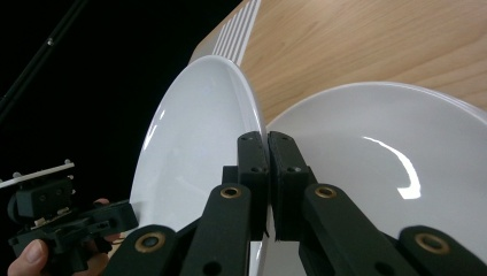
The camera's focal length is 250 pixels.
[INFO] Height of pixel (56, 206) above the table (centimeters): 12.7
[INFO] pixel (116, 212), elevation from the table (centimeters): 8.4
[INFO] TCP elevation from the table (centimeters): 7.8
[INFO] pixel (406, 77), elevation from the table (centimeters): 0.0
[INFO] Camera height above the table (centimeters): 14.4
